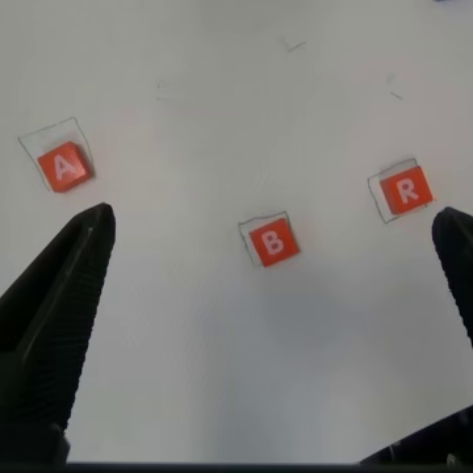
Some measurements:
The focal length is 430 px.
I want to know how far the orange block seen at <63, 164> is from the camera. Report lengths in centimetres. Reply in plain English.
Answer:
The orange block seen at <63, 164> is at a depth of 32.5 centimetres.
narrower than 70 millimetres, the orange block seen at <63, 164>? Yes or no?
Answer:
Yes.
